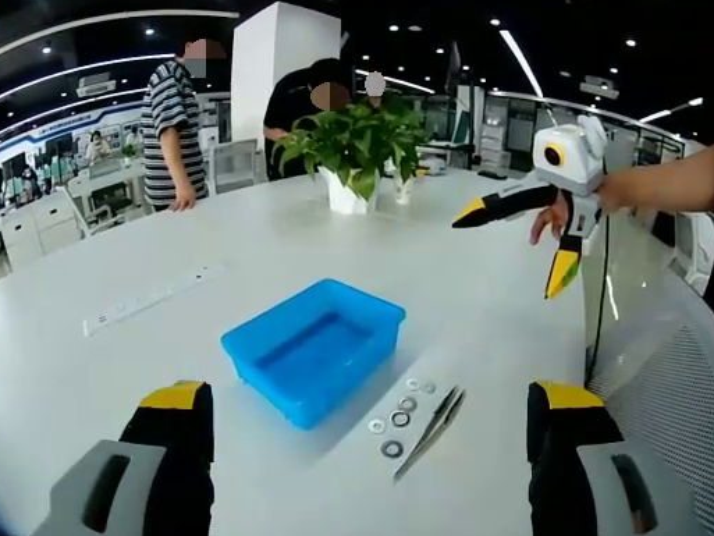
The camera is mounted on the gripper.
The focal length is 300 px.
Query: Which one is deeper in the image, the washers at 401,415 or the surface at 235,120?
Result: surface at 235,120
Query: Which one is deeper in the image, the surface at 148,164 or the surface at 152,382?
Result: surface at 148,164
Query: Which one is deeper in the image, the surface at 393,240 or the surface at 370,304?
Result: surface at 393,240
